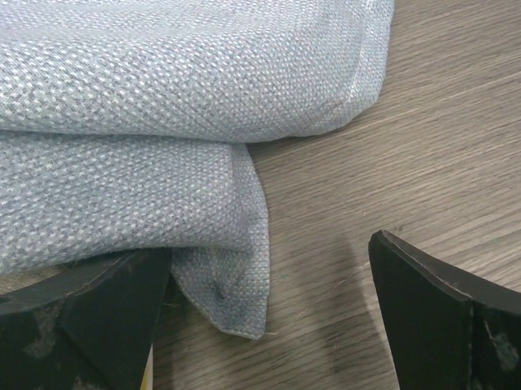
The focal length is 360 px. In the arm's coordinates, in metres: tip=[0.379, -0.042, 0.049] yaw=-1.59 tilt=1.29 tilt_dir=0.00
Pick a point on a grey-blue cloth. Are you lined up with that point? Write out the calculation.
Grey-blue cloth: at (104, 90)
Going straight down, the gripper lands at: (274, 259)
Offset right in the image ≈ -0.042 m
Offset up in the image ≈ 0.025 m
Image right, in the arm's axes = (cos(yaw), sin(yaw)) = (cos(-1.59), sin(-1.59)) = (-0.019, -1.000)
Image up, in the arm's axes = (-sin(yaw), cos(yaw)) = (1.000, -0.019)
Move = offset right × image right + offset up × image up = -0.042 × (-0.019, -1.000) + 0.025 × (1.000, -0.019) = (0.026, 0.042) m
Goal = tip + move = (0.379, -0.042) + (0.026, 0.042) = (0.405, 0.000) m
Length of the move = √(0.026² + 0.042²) = 0.049 m
Lined up (within 0.02 m)? 0.049 ≥ 0.02, so no
